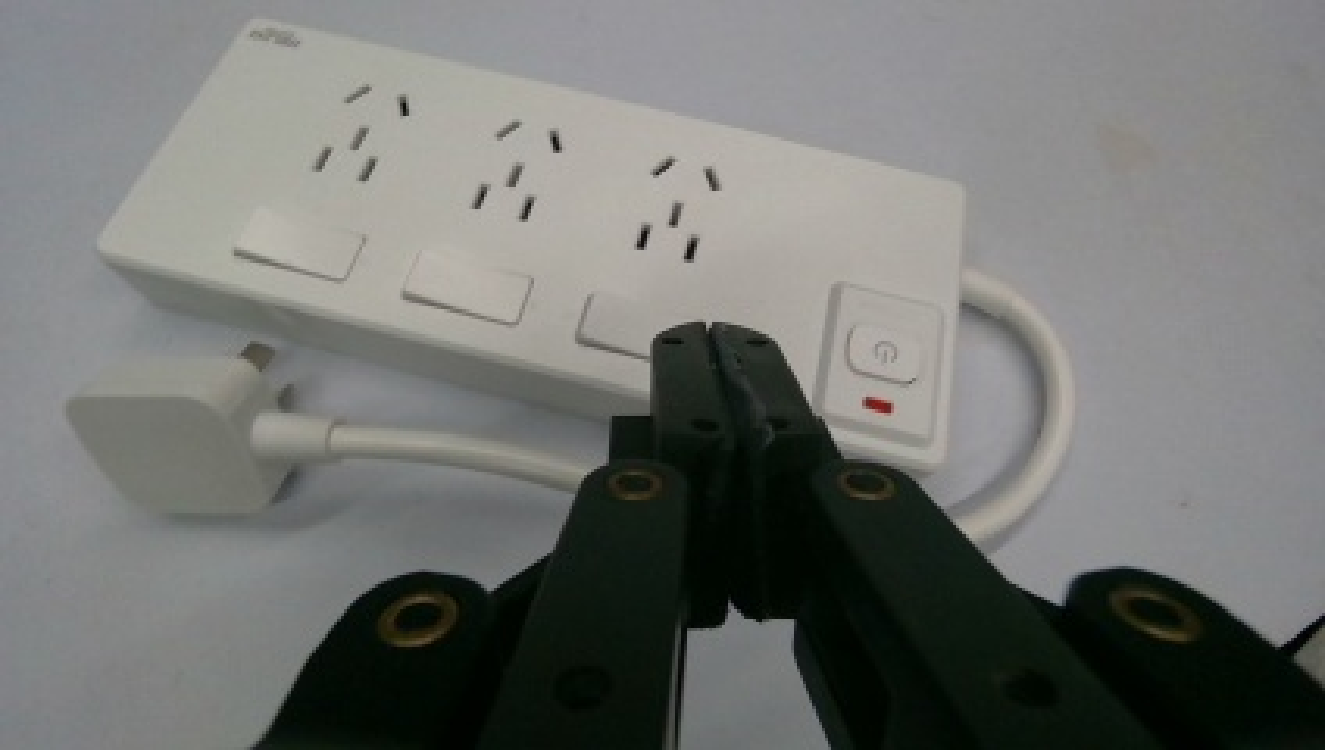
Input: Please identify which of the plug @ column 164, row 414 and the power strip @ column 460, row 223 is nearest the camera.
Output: the plug
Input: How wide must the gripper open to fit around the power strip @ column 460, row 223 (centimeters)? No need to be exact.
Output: around 9 centimeters
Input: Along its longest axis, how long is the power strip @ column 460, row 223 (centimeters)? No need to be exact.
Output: around 21 centimeters
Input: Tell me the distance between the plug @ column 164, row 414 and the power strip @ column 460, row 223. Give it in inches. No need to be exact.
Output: around 3 inches
